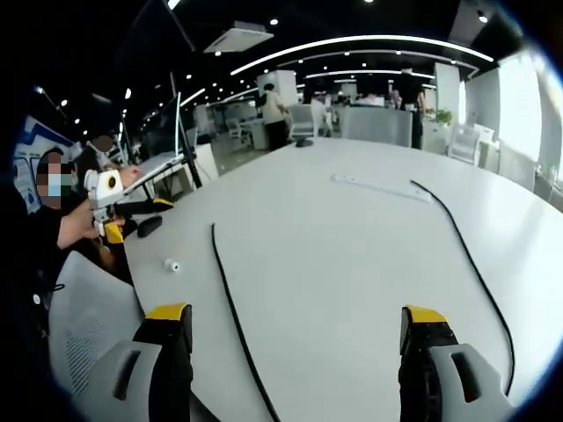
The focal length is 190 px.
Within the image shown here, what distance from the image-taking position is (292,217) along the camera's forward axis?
412 millimetres

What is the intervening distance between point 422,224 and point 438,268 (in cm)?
12.1

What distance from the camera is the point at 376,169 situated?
0.58 m

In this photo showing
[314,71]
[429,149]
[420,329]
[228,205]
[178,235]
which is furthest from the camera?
[314,71]

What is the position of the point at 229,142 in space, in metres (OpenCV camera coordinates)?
(-1.637, -2.083, 4.600)

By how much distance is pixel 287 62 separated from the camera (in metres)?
4.04

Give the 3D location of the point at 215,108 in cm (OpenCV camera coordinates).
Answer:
(-225.3, -340.4, 468.5)

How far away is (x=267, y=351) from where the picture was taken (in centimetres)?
18.4

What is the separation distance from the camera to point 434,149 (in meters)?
2.50

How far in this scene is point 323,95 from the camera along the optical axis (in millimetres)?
3232

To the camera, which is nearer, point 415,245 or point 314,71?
point 415,245

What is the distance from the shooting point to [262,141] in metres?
3.97

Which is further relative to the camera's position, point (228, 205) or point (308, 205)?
point (228, 205)

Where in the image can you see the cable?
(229, 298)

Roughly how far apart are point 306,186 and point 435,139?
11.541ft

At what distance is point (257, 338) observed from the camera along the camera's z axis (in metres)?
0.20

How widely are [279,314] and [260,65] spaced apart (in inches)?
250.40

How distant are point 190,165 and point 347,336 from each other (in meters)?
0.84
